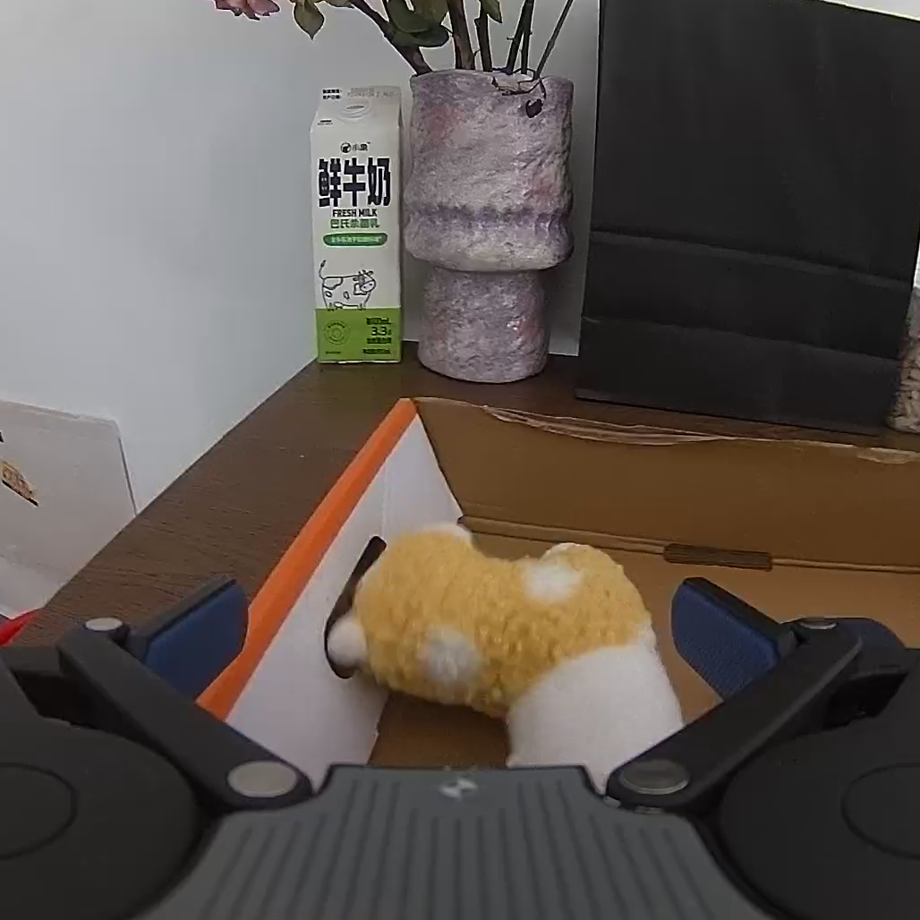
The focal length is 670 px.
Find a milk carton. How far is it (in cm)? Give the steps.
Position in the image: (357, 228)
Edges: (312, 223), (400, 224)
Size in the image = √((400 − 312)² + (224 − 223)²) = 88 px
Actual size ≈ 7.2 cm
Distance = focal length × actual size / size in the image = 670 × 7.2 / 88 = 54.8 cm
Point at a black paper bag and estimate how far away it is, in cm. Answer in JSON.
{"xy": [753, 215], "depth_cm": 43.6}
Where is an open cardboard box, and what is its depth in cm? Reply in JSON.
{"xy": [718, 497], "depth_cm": 31.2}
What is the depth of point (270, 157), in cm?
61.1
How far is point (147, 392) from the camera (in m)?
0.768
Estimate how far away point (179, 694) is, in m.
0.074
